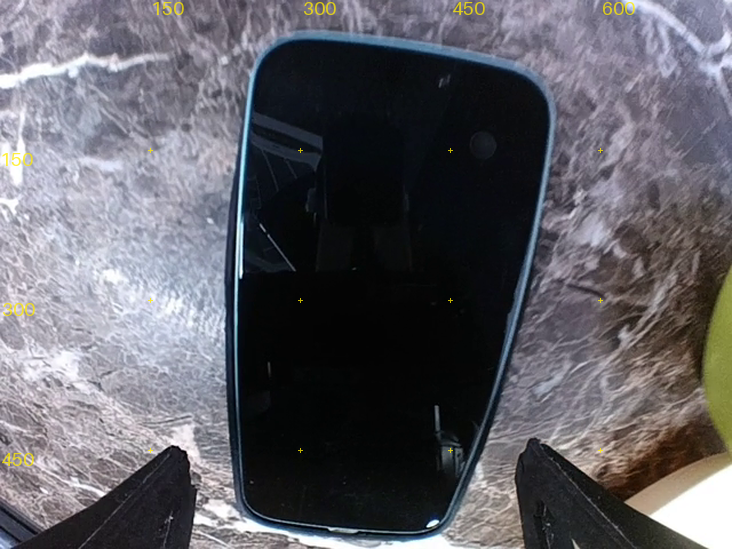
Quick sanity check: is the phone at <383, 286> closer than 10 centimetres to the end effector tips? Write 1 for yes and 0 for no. 1
